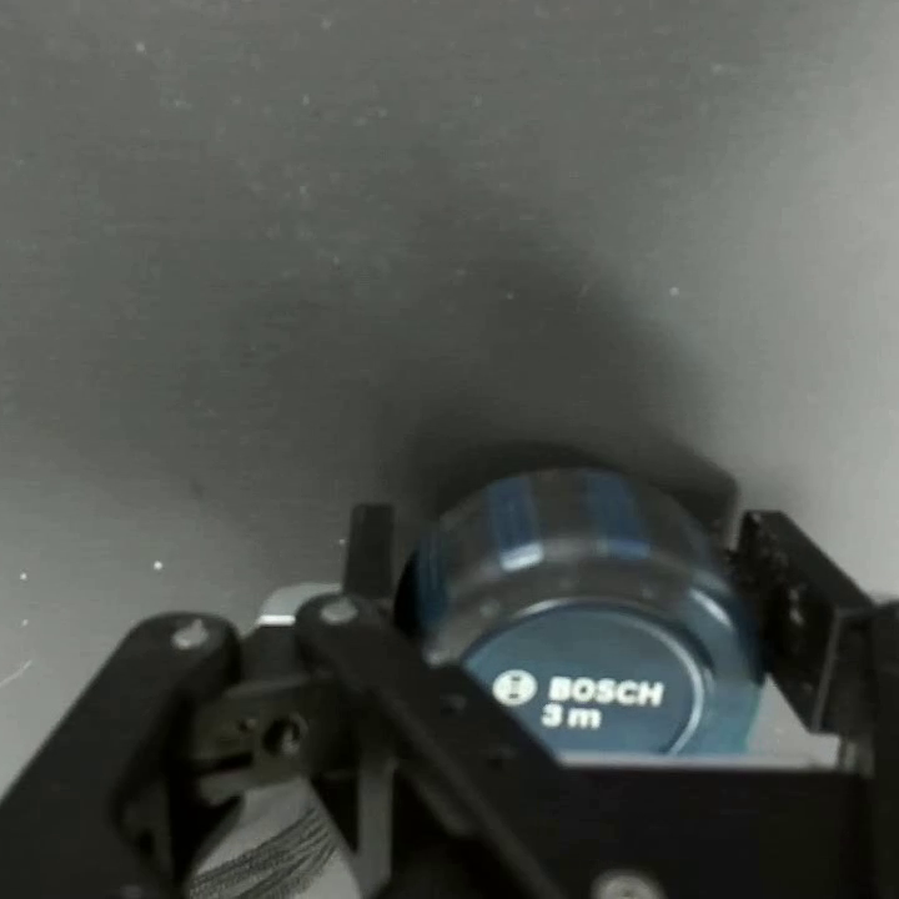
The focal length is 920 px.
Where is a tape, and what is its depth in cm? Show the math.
Pixel: (581, 624)
Endpoints: (411, 616), (743, 609)
Size in the image = sqrt((743 - 411)**2 + (616 - 609)**2) = 332 px
Real size ~ 5.2 cm
Distance = focal length * real size / size in the image = 920 * 5.2 / 332 = 14.4 cm
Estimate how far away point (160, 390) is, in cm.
17.6
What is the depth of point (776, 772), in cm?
9.5
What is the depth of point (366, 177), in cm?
16.0
